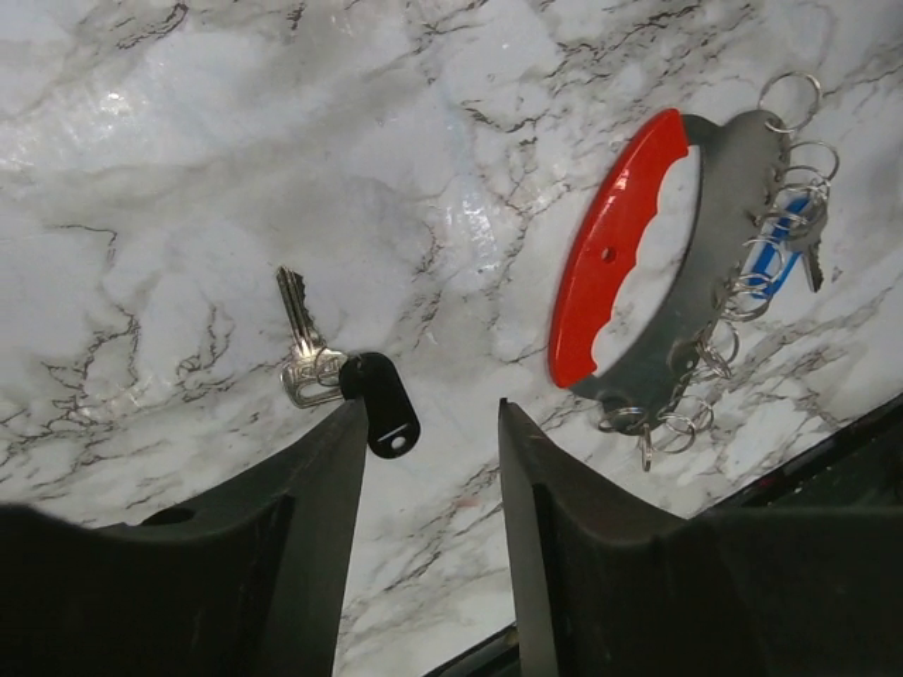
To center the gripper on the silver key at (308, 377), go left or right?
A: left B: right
A: left
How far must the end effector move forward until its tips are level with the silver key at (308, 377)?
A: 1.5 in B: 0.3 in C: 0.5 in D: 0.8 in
A: 1.5 in
